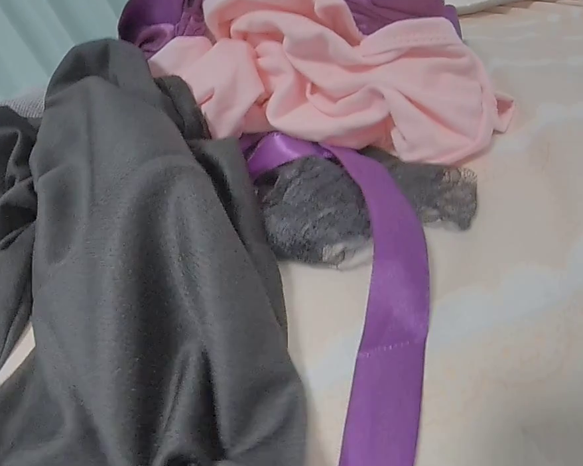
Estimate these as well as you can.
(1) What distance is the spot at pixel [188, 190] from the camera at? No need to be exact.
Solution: 5 in
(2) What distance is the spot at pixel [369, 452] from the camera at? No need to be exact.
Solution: 3 in
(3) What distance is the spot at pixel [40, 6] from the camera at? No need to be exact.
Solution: 38 in
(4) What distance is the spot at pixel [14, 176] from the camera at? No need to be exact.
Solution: 6 in
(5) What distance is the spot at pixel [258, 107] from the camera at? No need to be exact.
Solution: 8 in
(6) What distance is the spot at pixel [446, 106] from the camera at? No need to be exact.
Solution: 6 in
